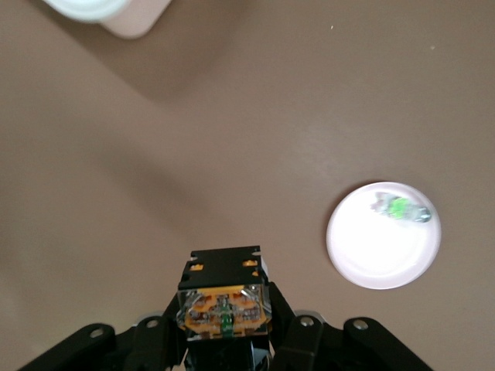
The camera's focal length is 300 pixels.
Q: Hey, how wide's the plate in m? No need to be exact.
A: The plate: about 0.20 m.
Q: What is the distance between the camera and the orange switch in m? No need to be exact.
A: It's roughly 0.11 m from the lens.
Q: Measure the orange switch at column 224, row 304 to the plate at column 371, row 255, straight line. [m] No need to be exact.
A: Best guess: 0.46 m.
